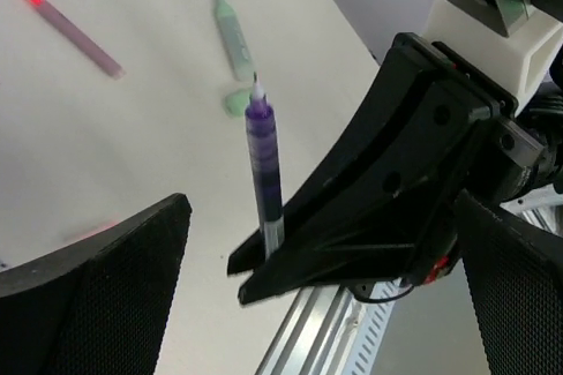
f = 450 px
Operator: Am I, at my fingertips, closer than 90 centimeters to the pale green marker near 231,39? (yes/no)
Robot: yes
Operator: Is the pink pen near 69,28 within a radius of 20 centimeters around the gripper fingertips? (yes/no)
Robot: no
